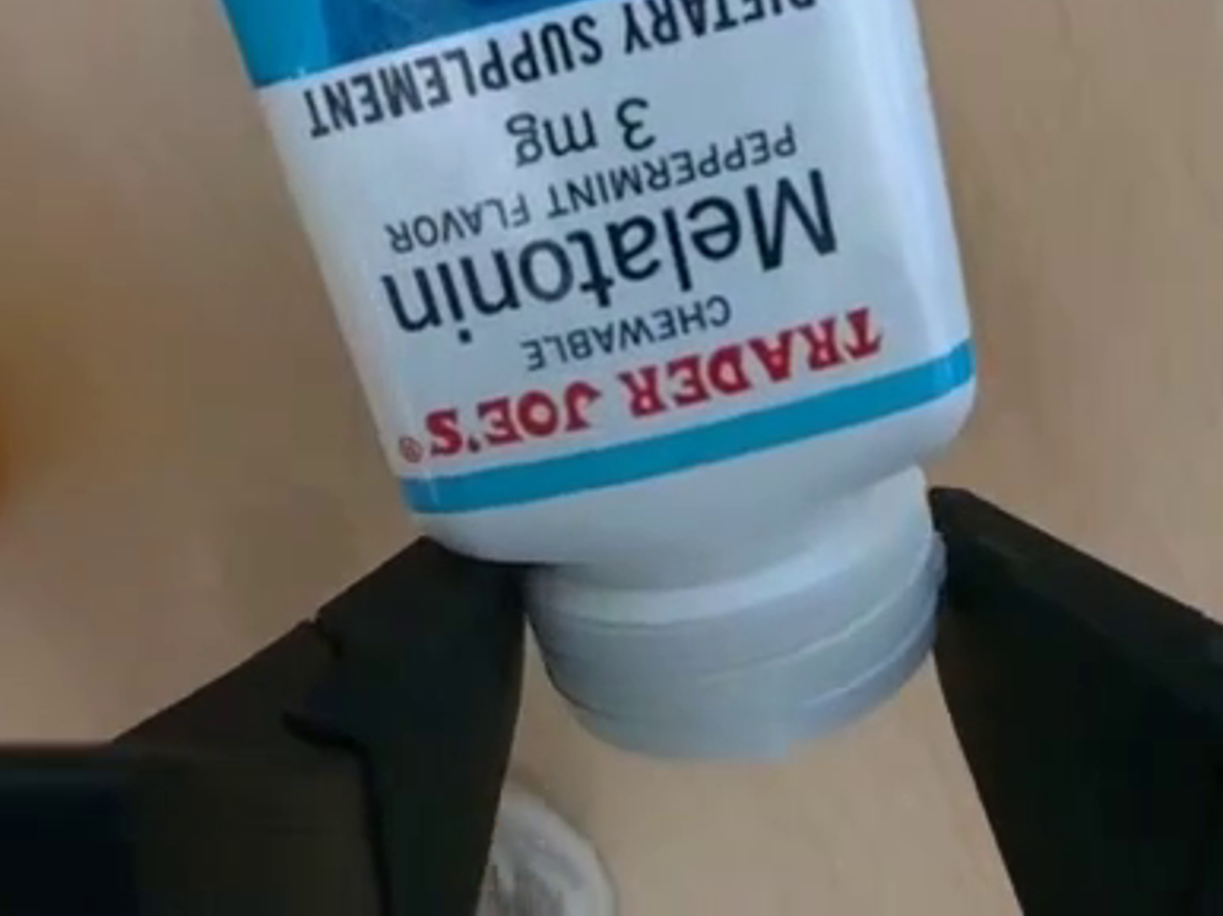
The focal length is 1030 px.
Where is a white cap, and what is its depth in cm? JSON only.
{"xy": [727, 667], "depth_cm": 8.5}
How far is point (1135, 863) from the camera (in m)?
0.07
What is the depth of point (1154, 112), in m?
0.11
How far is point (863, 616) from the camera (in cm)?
8.6
